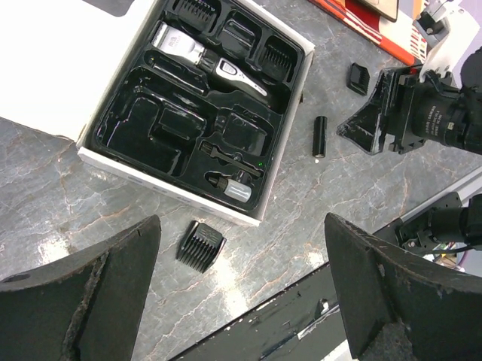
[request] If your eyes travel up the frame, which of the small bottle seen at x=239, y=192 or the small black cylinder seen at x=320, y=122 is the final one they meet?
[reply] the small black cylinder
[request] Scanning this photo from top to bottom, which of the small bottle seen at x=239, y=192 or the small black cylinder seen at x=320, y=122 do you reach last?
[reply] the small bottle
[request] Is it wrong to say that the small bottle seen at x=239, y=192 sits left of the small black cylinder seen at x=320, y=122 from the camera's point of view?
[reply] no
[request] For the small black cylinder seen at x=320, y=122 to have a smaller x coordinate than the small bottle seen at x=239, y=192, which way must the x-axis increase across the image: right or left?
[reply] left
